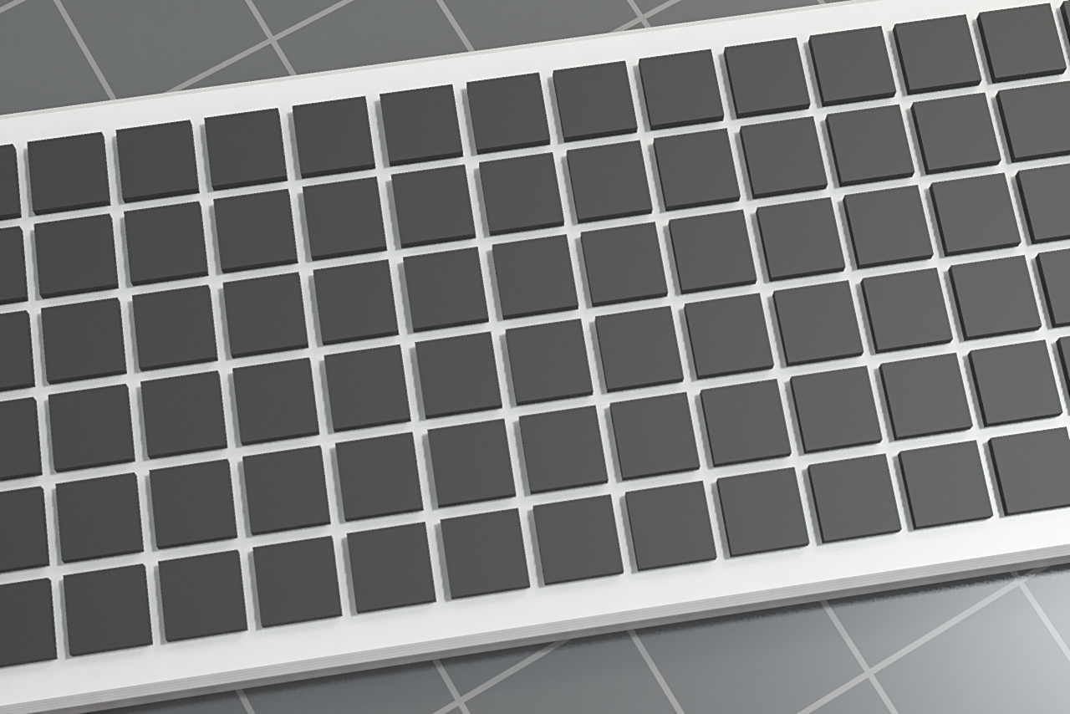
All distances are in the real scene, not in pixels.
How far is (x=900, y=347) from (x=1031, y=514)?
0.142ft

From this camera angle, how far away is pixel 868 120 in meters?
0.42

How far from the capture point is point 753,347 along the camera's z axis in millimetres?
403

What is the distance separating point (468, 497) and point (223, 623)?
0.179 feet

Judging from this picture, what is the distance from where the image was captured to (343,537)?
393mm

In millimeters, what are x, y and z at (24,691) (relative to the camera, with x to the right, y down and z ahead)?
(-101, 66, 383)

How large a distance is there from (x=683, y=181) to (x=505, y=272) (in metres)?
0.04

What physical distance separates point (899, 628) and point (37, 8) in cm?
23.7

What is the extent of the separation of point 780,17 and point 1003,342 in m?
0.09

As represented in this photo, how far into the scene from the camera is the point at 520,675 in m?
0.40

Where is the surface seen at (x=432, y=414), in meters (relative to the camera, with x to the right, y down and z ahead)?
(-0.021, 0.012, 0.398)

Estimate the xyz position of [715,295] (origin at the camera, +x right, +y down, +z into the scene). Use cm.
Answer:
(3.8, -1.3, 41.0)

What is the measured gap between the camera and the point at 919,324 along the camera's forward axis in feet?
1.33

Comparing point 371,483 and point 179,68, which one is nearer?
point 371,483

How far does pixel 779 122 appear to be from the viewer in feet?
1.37

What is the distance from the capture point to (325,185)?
0.41 meters

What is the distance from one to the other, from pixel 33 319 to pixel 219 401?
0.146 ft

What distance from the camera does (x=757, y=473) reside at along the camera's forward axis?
0.40m

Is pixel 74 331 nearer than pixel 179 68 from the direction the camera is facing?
Yes

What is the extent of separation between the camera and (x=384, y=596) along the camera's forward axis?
15.23 inches
